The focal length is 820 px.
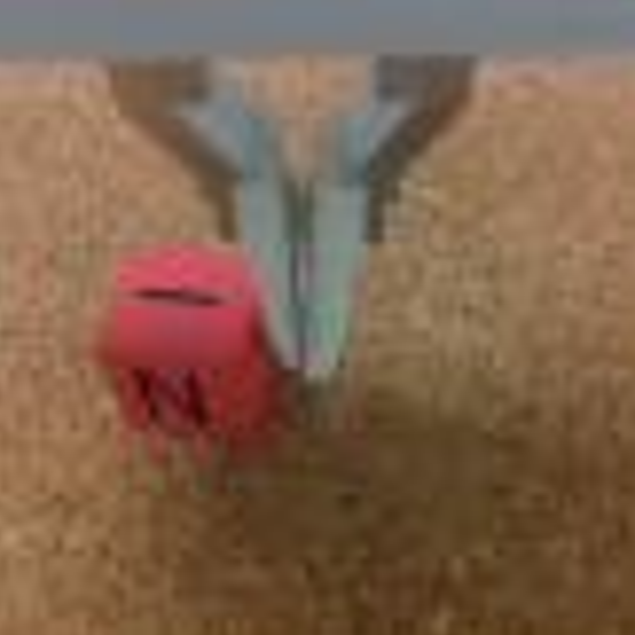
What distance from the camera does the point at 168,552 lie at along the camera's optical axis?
7.67 inches

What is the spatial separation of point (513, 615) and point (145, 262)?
0.119m

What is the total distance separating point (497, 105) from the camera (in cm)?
29.3

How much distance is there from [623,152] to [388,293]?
0.098m

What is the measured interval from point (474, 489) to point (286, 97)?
6.61 inches

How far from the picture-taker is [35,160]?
0.290 meters

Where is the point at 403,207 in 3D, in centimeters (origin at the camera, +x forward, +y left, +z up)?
(26.5, -2.8, 3.5)

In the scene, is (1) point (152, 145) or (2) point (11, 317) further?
(1) point (152, 145)

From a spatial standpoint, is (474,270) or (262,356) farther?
(474,270)

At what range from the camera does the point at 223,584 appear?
0.189 m

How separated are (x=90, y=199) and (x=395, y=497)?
147 millimetres

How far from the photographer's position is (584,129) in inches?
11.10

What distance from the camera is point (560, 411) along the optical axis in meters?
0.212

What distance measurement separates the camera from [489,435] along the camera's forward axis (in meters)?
0.210

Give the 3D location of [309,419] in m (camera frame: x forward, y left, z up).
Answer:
(0.216, 0.002, -0.027)

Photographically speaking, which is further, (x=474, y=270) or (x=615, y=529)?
(x=474, y=270)

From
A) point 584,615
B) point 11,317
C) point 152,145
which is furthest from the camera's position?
point 152,145

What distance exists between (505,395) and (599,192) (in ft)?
0.282

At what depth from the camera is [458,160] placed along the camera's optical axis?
0.908 feet

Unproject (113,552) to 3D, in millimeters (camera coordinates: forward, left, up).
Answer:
(196, 48, -56)

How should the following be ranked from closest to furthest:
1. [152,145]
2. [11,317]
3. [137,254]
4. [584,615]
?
1. [584,615]
2. [137,254]
3. [11,317]
4. [152,145]

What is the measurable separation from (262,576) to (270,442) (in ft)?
0.116

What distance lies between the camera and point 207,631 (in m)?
0.182
